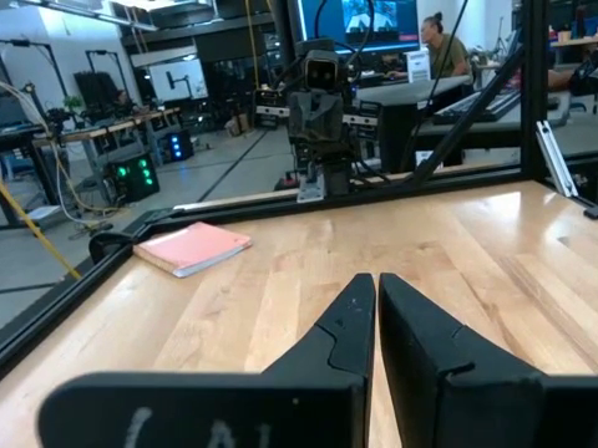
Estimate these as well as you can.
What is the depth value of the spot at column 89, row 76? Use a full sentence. The distance between the lens and the spot at column 89, row 76 is 5.07 meters.
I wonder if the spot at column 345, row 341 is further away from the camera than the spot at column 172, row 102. Nope.
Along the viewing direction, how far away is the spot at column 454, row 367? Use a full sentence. The spot at column 454, row 367 has a depth from the camera of 0.06 meters.
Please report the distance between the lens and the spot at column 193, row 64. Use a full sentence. The camera is separated from the spot at column 193, row 64 by 5.60 meters.
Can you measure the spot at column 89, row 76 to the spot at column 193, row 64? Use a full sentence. Measured point to point, the spot at column 89, row 76 and the spot at column 193, row 64 are 1.28 meters apart.
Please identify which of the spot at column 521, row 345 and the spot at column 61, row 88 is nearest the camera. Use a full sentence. Of the spot at column 521, row 345 and the spot at column 61, row 88, the shallower in depth is the spot at column 521, row 345.
